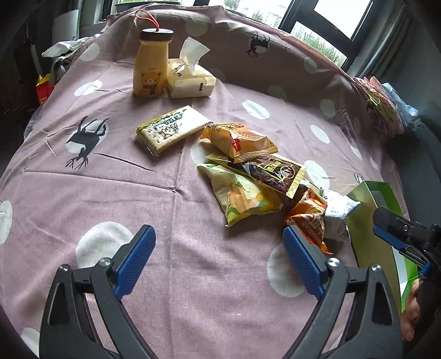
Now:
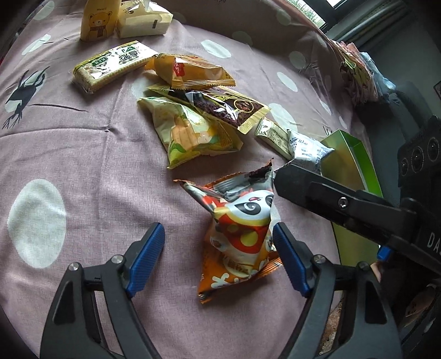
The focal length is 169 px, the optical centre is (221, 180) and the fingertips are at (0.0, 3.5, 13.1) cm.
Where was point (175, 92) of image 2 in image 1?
[234, 163]
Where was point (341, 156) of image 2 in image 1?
[367, 206]
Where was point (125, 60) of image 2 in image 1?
[182, 127]
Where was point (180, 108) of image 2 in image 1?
[234, 177]
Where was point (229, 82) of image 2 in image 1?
[274, 150]
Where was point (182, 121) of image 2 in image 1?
[237, 189]
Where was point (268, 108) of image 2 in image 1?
[304, 168]
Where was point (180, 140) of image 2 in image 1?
[235, 205]
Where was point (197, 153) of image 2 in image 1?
[248, 214]
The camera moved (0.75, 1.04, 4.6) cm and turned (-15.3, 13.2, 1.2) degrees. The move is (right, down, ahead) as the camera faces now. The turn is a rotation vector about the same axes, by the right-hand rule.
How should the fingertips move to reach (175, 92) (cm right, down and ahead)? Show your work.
In image 1: (234, 163)
Lens distortion: too large to triangulate
Depth by eye ≈ 14.7 cm
Right of the camera ≈ -4.5 cm
Down from the camera ≈ -8.7 cm
Offset = (right, down, depth) - fingertips = (-4.5, -8.7, 14.7) - (0.0, 3.5, 13.1) = (-4.5, -12.2, 1.6) cm
Would the fingertips close on that exact spot? no
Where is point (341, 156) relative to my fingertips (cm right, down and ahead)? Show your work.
In image 1: (367, 206)
Lens distortion: too large to triangulate
Depth by eye ≈ 19.7 cm
Right of the camera ≈ 17.3 cm
Down from the camera ≈ -3.4 cm
Offset = (right, down, depth) - fingertips = (17.3, -3.4, 19.7) - (0.0, 3.5, 13.1) = (17.3, -6.9, 6.6) cm
Would the fingertips close on that exact spot? no
